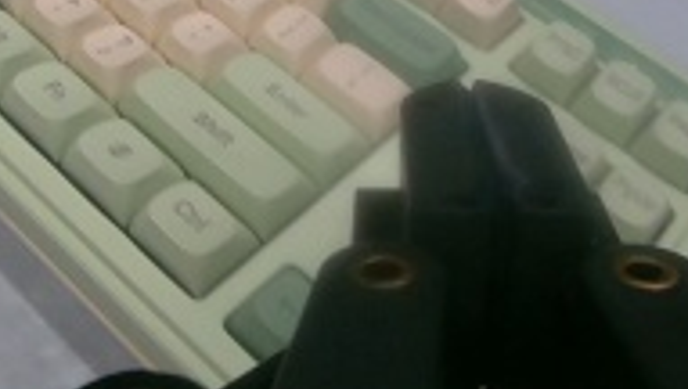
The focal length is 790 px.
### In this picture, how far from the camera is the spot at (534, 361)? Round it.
0.08 m

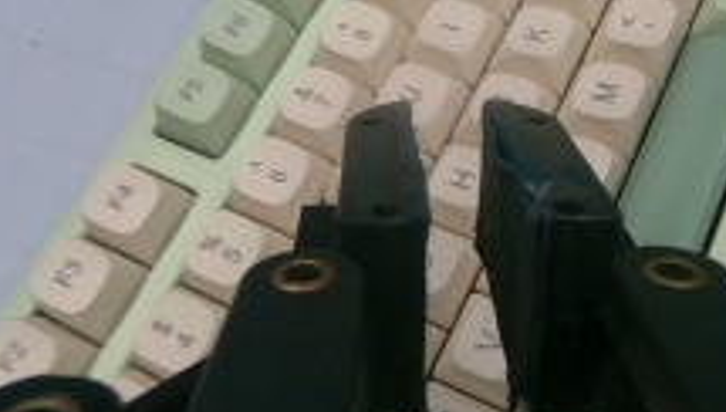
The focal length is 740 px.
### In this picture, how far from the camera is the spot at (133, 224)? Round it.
0.16 m

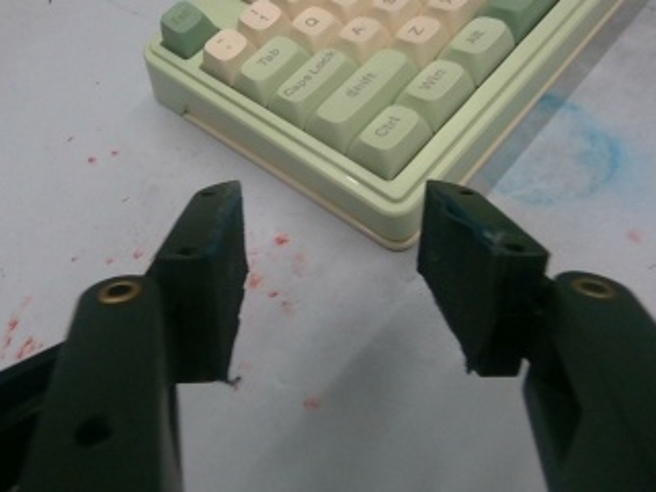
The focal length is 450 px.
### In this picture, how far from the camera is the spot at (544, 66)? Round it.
0.15 m

